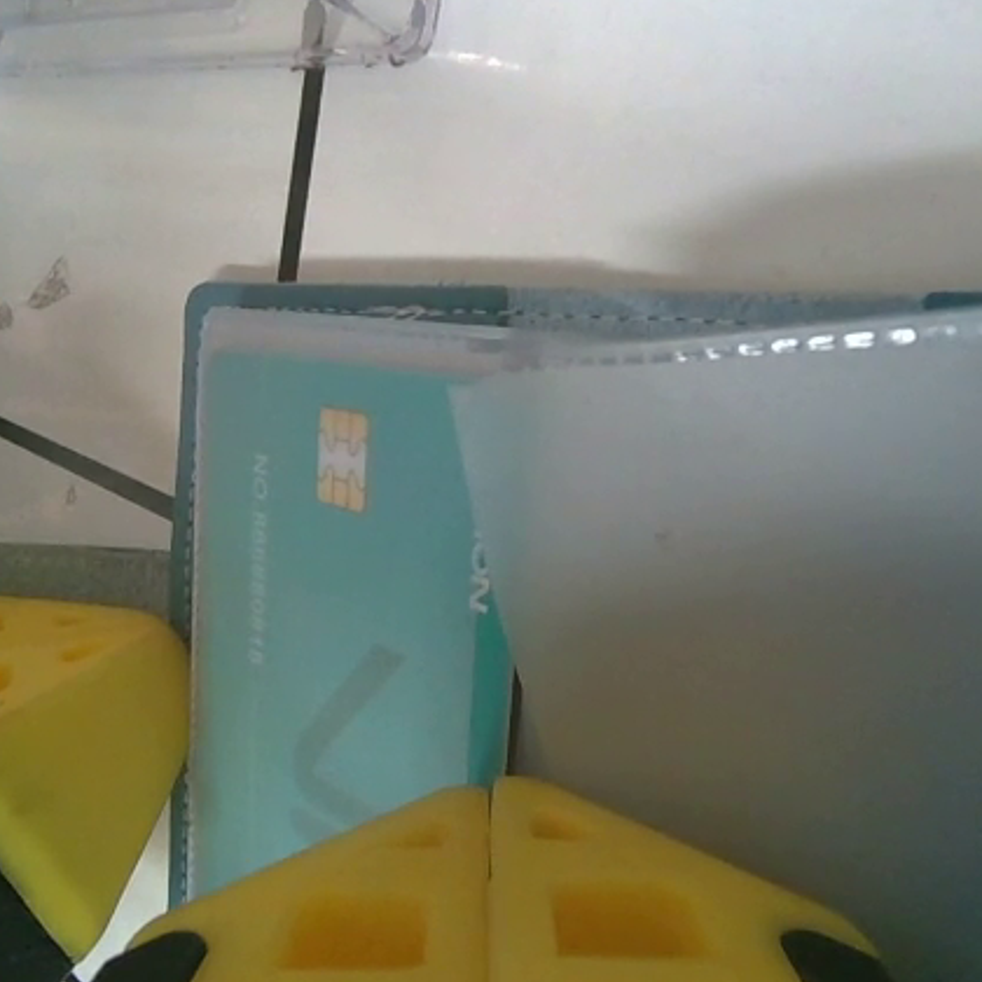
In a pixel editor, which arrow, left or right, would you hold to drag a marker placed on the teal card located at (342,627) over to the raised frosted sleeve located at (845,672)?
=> right
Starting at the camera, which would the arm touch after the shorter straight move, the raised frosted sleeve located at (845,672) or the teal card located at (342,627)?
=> the raised frosted sleeve
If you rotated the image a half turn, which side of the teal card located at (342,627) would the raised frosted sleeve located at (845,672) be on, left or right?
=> left
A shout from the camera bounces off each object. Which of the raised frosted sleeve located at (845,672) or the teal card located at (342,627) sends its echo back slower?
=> the teal card
